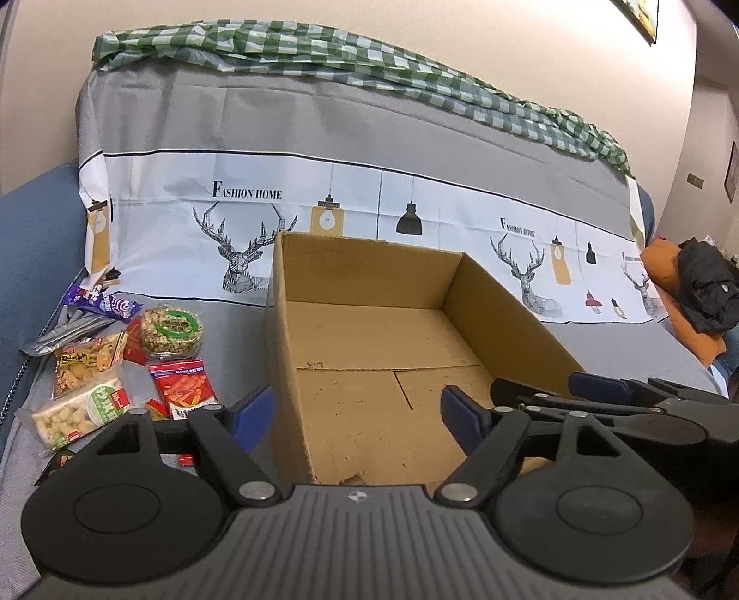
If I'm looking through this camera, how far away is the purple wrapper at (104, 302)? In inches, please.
roughly 14.6 in
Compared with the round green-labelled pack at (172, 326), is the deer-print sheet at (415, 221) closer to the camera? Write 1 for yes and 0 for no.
0
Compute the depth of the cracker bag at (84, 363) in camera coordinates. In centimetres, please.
roughly 27.0 cm
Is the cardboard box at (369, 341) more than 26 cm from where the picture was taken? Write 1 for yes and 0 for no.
1
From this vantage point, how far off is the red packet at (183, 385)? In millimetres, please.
roughly 329 mm
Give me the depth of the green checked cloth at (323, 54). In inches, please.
roughly 20.3 in
